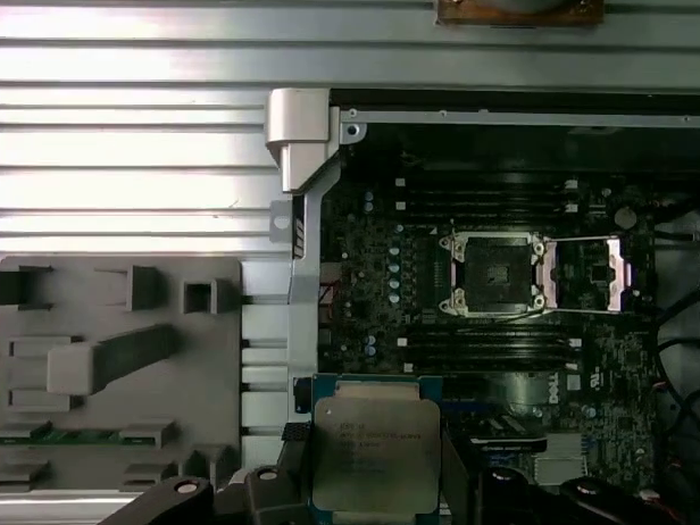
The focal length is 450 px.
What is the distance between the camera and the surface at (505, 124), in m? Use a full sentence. The surface at (505, 124) sits 0.25 metres from the camera.
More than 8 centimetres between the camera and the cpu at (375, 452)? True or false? true
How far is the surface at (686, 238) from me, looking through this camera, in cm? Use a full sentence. The z-distance from the camera to the surface at (686, 238) is 42 centimetres.
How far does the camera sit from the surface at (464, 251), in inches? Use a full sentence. Along the camera's viewing axis, the surface at (464, 251) is 16 inches out.
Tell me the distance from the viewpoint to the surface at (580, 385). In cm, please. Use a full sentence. The surface at (580, 385) has a depth from the camera of 40 centimetres.
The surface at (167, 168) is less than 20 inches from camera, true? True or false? true
